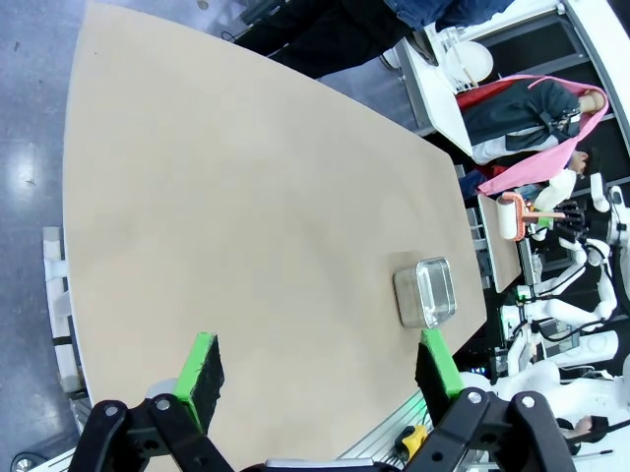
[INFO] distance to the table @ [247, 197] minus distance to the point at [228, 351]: 2.7 inches
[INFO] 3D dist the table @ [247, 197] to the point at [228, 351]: 7.1 inches
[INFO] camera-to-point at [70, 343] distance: 34.8 inches
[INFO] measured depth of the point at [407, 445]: 30.4 inches
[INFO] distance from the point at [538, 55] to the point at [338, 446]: 223.2 inches
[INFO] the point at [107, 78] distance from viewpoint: 11.8 inches
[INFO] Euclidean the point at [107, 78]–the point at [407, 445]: 37.0 inches
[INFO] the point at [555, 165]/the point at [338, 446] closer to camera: The point at [338, 446]
